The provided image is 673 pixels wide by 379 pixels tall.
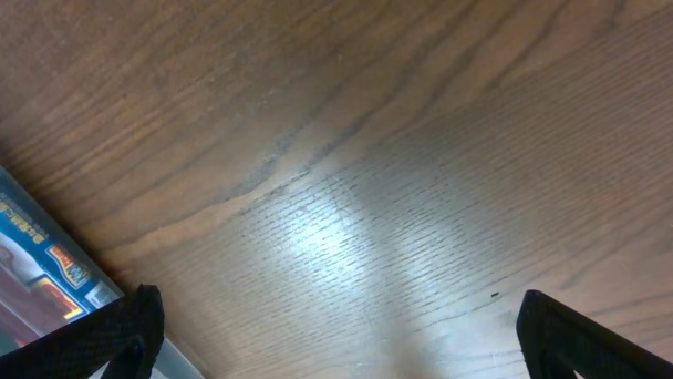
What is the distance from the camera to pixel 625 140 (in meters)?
0.23

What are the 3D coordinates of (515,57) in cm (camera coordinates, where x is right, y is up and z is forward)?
(10.5, 7.8, 20.7)

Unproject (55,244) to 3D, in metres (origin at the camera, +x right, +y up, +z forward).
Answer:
(-0.192, -0.037, 0.246)

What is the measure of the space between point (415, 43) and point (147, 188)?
0.20m

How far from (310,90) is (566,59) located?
15.2 cm

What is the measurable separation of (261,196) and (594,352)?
0.21m

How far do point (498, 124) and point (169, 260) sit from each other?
9.93 inches

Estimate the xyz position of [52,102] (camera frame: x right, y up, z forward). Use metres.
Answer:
(-0.175, 0.054, 0.221)

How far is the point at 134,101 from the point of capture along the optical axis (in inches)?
8.66

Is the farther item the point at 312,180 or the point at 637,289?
the point at 637,289

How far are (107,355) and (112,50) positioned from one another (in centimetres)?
19.3

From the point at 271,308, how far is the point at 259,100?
6.62 inches

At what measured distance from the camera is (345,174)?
241 mm

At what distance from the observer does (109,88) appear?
0.711 ft

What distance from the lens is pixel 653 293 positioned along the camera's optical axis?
0.28 meters

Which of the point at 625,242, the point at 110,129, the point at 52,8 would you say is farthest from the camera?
the point at 625,242

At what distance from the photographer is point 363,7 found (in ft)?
0.64

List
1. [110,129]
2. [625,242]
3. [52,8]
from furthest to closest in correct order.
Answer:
1. [625,242]
2. [110,129]
3. [52,8]

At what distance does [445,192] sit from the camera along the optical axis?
0.807 feet

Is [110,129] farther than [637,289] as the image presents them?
No

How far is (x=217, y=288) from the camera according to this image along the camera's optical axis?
28.5 centimetres

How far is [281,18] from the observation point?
199mm

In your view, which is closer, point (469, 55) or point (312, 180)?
point (469, 55)
